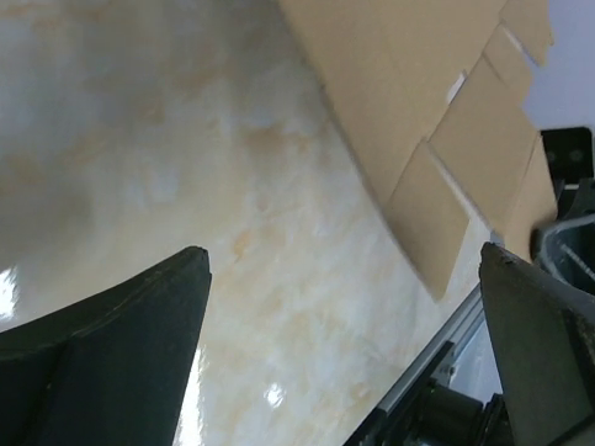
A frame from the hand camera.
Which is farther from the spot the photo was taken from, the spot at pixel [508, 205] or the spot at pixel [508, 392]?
I'd go with the spot at pixel [508, 205].
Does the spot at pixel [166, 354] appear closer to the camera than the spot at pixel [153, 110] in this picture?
yes
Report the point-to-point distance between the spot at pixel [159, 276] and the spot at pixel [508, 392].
They're about 9.2 centimeters apart.
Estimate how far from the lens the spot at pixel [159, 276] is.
I'd estimate 11.9 centimeters.
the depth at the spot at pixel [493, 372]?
That's 78.0 centimeters.
